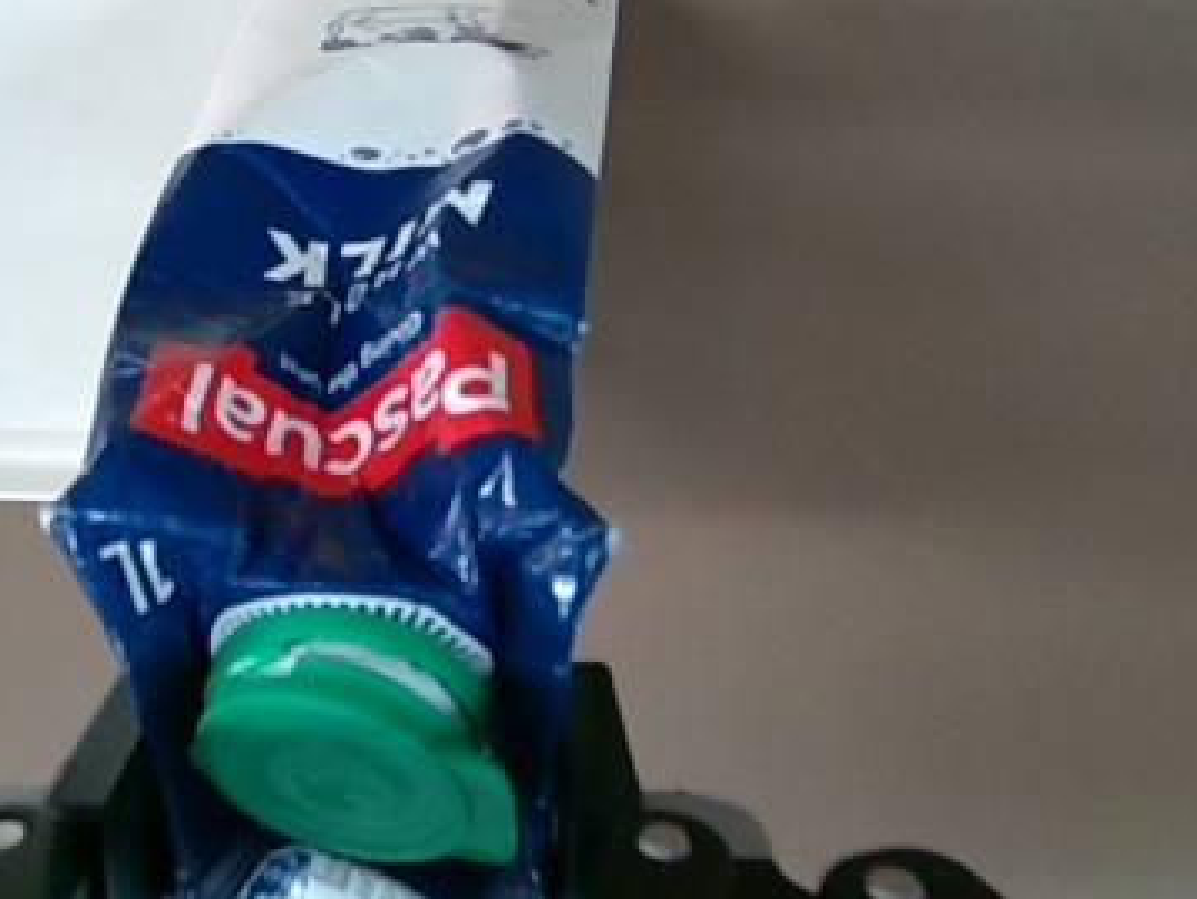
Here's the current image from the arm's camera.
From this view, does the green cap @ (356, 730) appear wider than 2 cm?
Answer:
yes
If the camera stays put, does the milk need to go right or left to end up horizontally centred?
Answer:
right
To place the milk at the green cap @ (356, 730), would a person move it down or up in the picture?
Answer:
down
